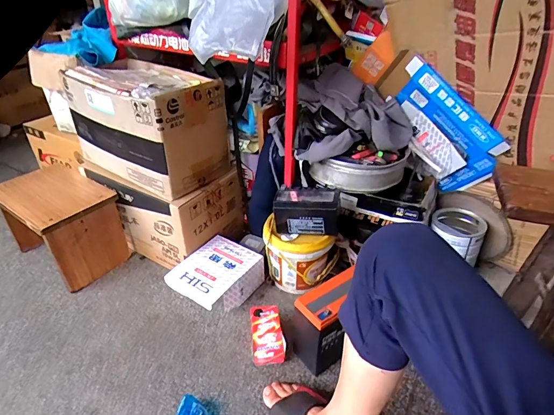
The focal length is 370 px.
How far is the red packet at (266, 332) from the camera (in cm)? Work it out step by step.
Edge pixels: (265, 306), (271, 364)
True span ≈ 13.0 cm
Span in pixels = √((271 − 265)² + (364 − 306)²) = 58 px
Distance = focal length × true span ÷ span in pixels = 370 × 13.0 ÷ 58 = 82.9 cm
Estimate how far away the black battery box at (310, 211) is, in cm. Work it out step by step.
Edge pixels: (272, 209), (339, 209)
True span ≈ 16.1 cm
Span in pixels = 339 − 272 = 67 px
Distance = focal length × true span ÷ span in pixels = 370 × 16.1 ÷ 67 = 88.9 cm
